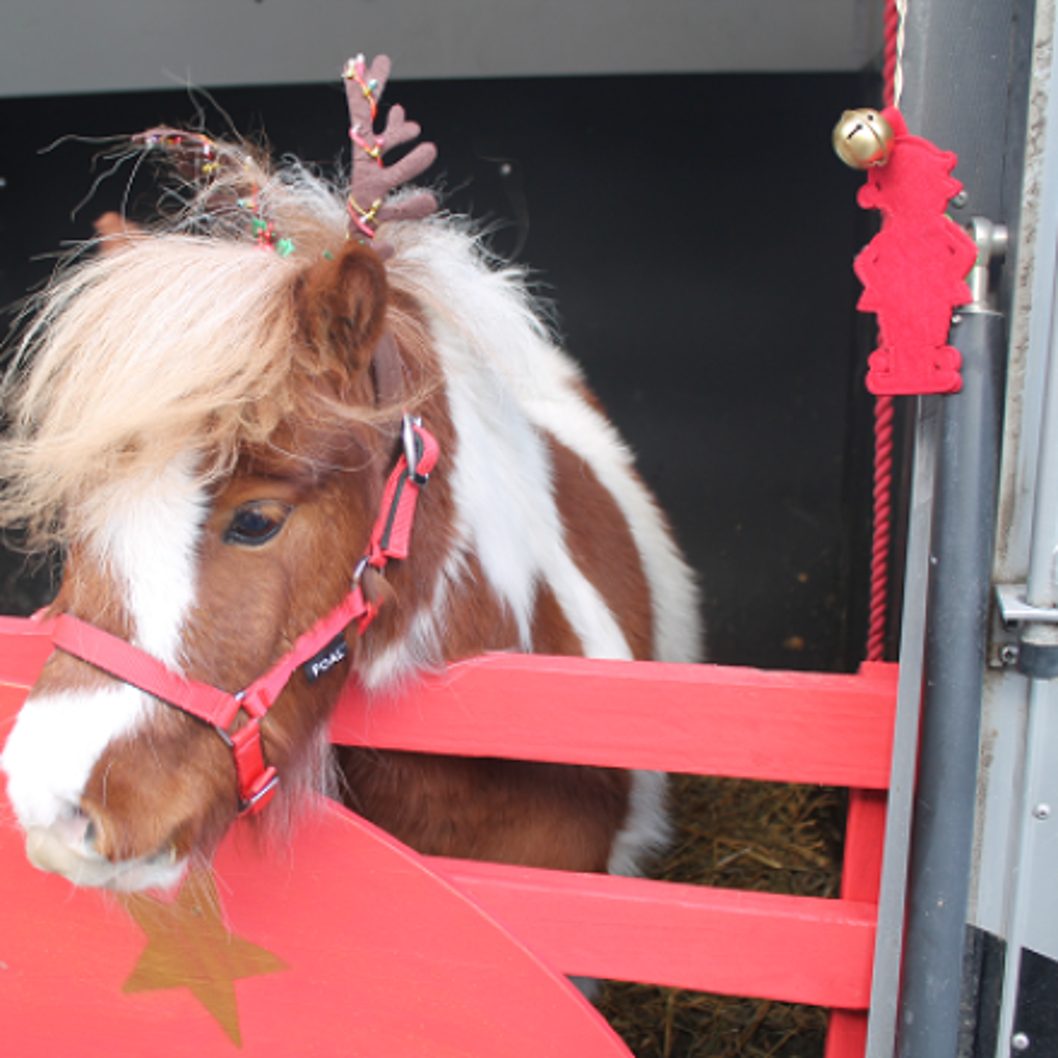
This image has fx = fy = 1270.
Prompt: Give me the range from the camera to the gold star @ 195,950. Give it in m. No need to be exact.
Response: 0.80 meters

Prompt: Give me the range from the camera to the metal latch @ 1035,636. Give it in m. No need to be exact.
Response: 0.68 meters

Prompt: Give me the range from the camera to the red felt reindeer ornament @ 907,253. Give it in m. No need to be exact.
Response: 0.68 meters

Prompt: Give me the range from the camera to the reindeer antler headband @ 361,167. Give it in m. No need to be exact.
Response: 0.81 meters

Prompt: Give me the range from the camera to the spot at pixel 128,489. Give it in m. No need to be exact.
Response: 0.75 meters

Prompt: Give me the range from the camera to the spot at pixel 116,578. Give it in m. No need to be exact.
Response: 0.75 meters

